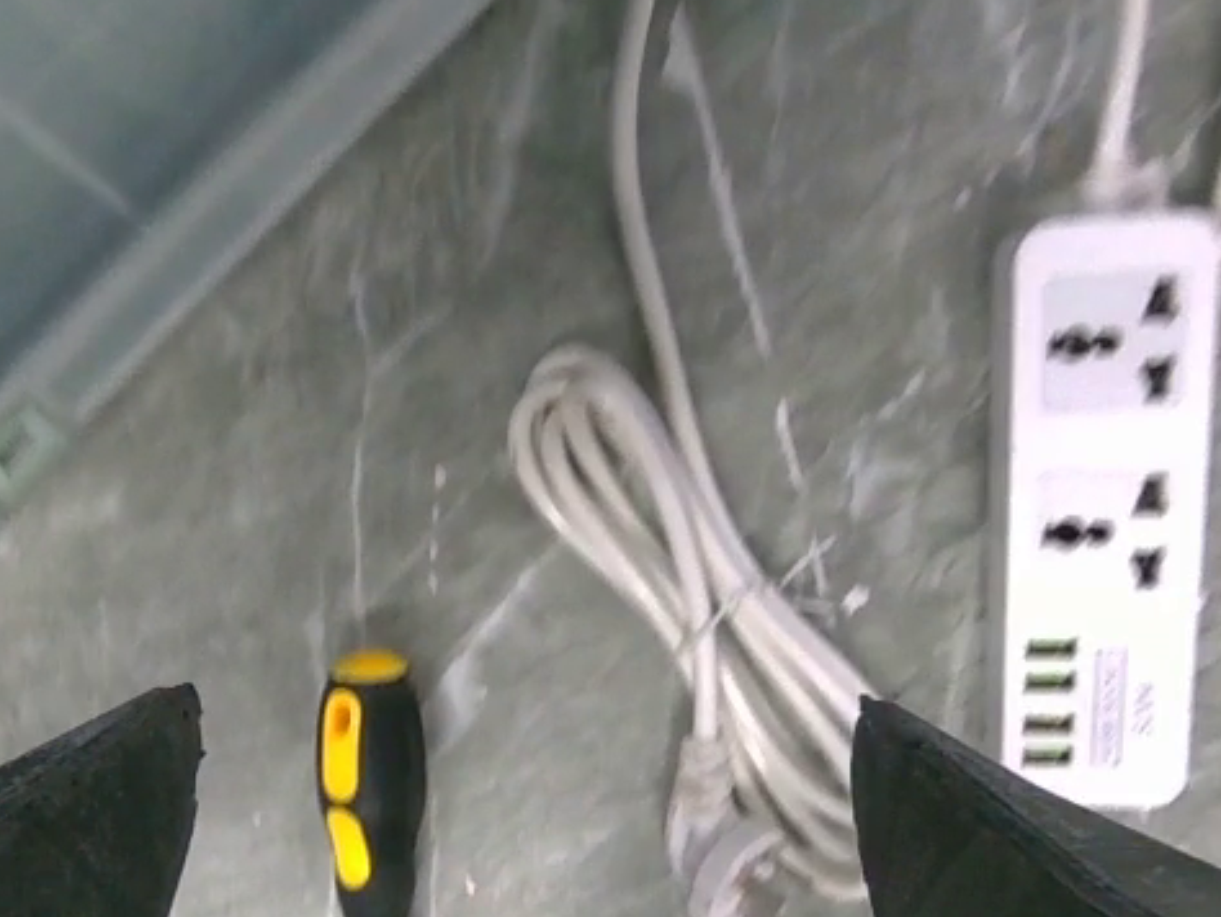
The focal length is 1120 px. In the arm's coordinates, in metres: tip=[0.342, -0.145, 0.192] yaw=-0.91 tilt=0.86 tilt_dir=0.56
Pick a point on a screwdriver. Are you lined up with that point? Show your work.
Screwdriver: at (369, 822)
Spot straight below the gripper: (475, 623)
Offset right in the image ≈ -0.028 m
Offset up in the image ≈ -0.053 m
Image right, in the arm's axes = (cos(yaw), sin(yaw)) = (cos(-0.91), sin(-0.91)) = (0.614, -0.790)
Image up, in the arm's axes = (-sin(yaw), cos(yaw)) = (0.790, 0.614)
Move = offset right × image right + offset up × image up = -0.028 × (0.614, -0.790) + (-0.053) × (0.790, 0.614) = (-0.059, -0.010) m
New position = tip + move = (0.342, -0.145) + (-0.059, -0.010) = (0.283, -0.155) m
Length of the move = √((-0.059)² + (-0.010)²) = 0.060 m
Lined up (within 0.02 m)? 0.060 ≥ 0.02, so no
